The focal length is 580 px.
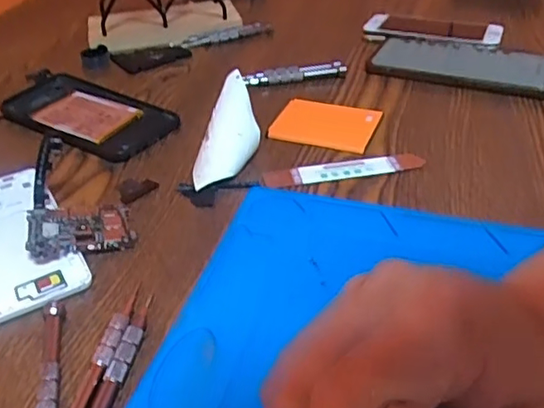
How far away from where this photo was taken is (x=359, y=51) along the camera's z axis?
0.60 metres

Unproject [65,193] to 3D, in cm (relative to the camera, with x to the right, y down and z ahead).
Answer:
(-14.9, -0.7, 41.7)

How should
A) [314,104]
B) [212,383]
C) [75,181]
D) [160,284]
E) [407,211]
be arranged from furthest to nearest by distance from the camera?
[314,104] > [75,181] > [407,211] > [160,284] > [212,383]

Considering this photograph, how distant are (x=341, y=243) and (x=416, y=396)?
0.22 metres

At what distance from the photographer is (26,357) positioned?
30.2 cm

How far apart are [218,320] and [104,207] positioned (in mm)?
130

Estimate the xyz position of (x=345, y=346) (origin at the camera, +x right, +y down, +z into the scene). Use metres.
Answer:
(0.021, 0.040, 0.165)

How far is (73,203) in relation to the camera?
40.1cm

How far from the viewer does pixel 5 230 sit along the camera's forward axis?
0.39m

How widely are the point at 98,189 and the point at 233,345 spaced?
17.9cm

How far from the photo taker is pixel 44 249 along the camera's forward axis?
355mm

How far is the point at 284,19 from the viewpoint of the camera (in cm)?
101.0

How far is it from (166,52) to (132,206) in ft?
0.86

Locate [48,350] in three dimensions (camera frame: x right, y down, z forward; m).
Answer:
(-0.115, 0.075, 0.297)

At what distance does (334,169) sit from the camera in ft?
1.41

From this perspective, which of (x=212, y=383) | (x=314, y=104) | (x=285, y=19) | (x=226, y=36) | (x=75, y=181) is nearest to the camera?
(x=212, y=383)

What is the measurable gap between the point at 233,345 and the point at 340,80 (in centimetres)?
32.7

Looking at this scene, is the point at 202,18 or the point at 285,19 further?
the point at 285,19

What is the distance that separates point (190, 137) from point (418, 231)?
0.684ft

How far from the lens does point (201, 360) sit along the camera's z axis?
0.30 m

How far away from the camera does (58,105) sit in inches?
20.26

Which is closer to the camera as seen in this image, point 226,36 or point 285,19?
point 226,36

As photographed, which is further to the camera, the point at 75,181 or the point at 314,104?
the point at 314,104
